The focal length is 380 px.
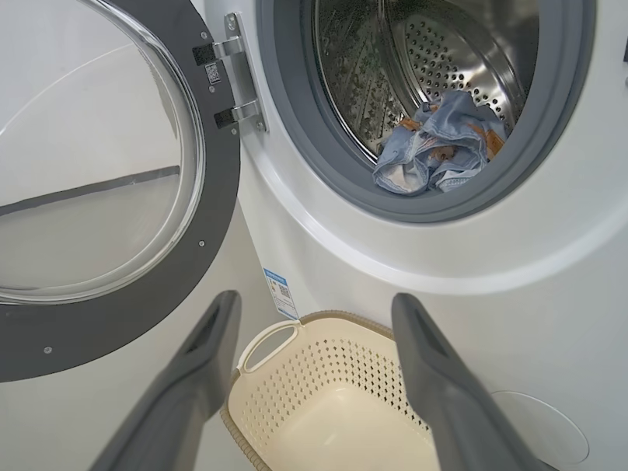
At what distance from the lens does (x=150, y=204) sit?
45.6 centimetres

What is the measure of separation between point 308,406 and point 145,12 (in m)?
0.542

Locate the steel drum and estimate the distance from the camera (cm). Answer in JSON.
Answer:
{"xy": [452, 61], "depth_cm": 60.1}

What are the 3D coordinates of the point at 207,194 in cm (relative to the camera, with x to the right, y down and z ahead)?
(-13.6, -5.3, 48.6)

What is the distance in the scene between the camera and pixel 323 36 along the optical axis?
1.503 feet

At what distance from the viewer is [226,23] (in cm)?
43.3

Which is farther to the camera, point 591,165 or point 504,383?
point 504,383

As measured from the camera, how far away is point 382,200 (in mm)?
422

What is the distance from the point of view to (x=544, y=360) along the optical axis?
0.342 meters

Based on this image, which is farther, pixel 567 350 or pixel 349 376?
pixel 349 376

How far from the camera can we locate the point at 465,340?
1.314 feet

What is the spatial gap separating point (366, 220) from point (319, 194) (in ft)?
0.247

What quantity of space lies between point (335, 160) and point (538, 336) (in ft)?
0.909

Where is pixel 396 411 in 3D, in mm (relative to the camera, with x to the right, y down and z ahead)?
(113, 239, 513)

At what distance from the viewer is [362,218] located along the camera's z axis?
45.4 centimetres

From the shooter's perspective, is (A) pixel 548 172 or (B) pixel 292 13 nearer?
(A) pixel 548 172

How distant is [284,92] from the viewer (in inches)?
17.43

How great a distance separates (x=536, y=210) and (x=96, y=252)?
45.0cm
